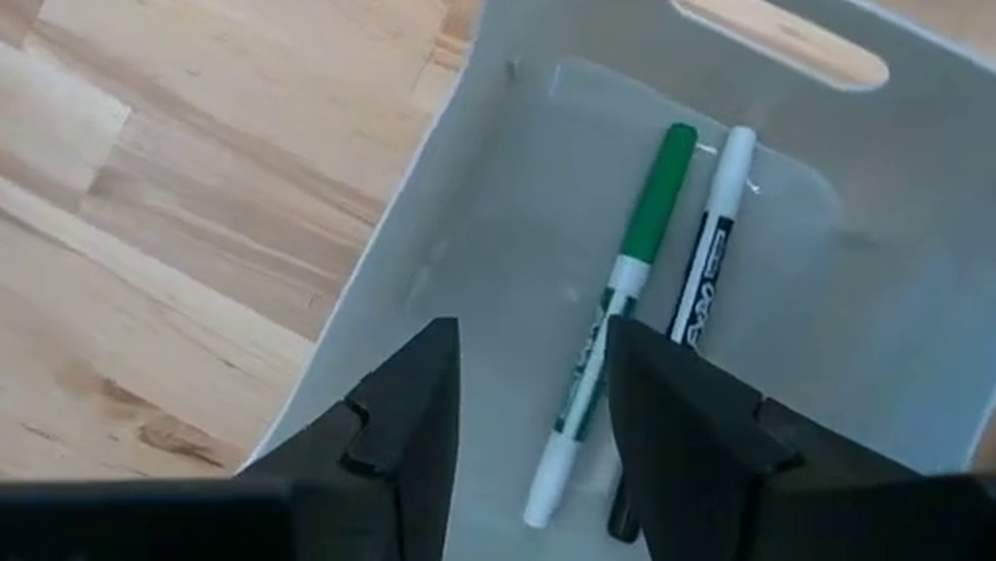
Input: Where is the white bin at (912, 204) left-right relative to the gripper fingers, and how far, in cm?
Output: It comes to 11.7 centimetres to the right.
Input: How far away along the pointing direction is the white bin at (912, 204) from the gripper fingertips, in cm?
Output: Roughly 8.3 centimetres.
